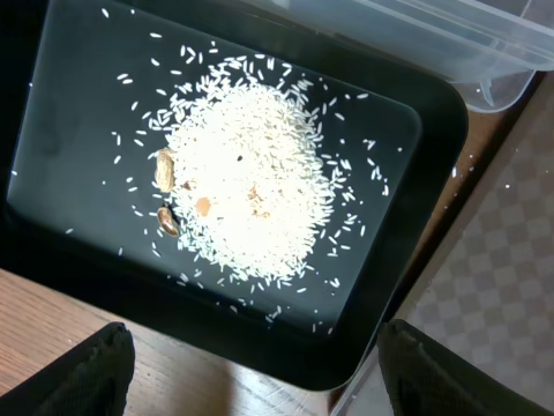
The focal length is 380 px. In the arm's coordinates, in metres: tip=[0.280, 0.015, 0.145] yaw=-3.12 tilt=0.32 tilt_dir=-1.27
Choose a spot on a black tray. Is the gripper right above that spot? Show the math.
Black tray: at (9, 213)
Where the gripper would land: (271, 225)
Offset right in the image ~ -0.189 m
Offset up in the image ~ 0.002 m
Image right, in the arm's axes = (cos(yaw), sin(yaw)) = (cos(-3.12), sin(-3.12)) = (-1.000, -0.022)
Image up, in the arm's axes = (-sin(yaw), cos(yaw)) = (0.022, -1.000)
Move = offset right * image right + offset up * image up = -0.189 * (-1.000, -0.022) + 0.002 * (0.022, -1.000) = (0.189, 0.002) m
Target = tip + move = (0.280, 0.015) + (0.189, 0.002) = (0.469, 0.017) m
Distance to move = sqrt(0.189**2 + 0.002**2) = 0.189 m
Lined up (within 0.02 m)? 0.189 >= 0.02, so no
